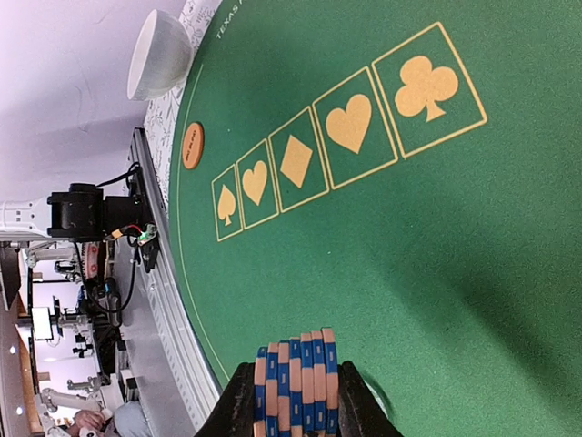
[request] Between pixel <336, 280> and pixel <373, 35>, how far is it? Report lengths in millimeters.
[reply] 134mm
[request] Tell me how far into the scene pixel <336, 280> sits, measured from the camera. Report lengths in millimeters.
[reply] 163mm
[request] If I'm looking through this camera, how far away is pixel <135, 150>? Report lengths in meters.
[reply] 0.560m
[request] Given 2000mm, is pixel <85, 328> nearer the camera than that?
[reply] nope
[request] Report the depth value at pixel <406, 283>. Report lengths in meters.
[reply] 0.131m
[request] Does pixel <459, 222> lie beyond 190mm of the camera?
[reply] nope
